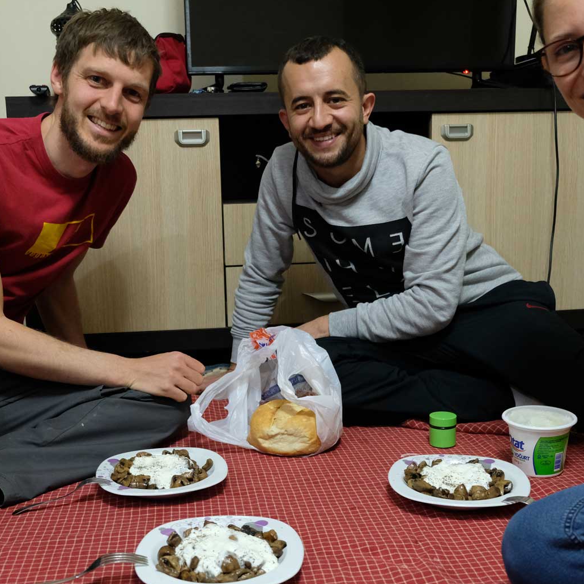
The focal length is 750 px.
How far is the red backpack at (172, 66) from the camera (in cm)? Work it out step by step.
Endpoints: (171, 32), (172, 93)
True size ≈ 18.5 cm
Size in the image = sqrt((172 - 171)^2 + (93 - 32)^2) = 61 px
Depth = focal length * true size / size in the image = 750 * 18.5 / 61 = 227.5 cm
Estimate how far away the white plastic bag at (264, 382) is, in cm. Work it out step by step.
Endpoints: (190, 405), (342, 404)
True size ≈ 32.3 cm
Size in the image = sqrt((342 - 190)^2 + (405 - 404)^2) = 152 px
Depth = focal length * true size / size in the image = 750 * 32.3 / 152 = 159.4 cm
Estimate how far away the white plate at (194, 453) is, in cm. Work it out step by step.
Endpoints: (95, 475), (228, 469)
True size ≈ 24.0 cm
Size in the image = sqrt((228 - 95)^2 + (475 - 469)^2) = 133 px
Depth = focal length * true size / size in the image = 750 * 24.0 / 133 = 135.3 cm
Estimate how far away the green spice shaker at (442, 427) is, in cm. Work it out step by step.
Endpoints: (442, 411), (442, 448)
True size ≈ 7.9 cm
Size in the image = 448 - 411 = 37 px
Depth = focal length * true size / size in the image = 750 * 7.9 / 37 = 160.1 cm
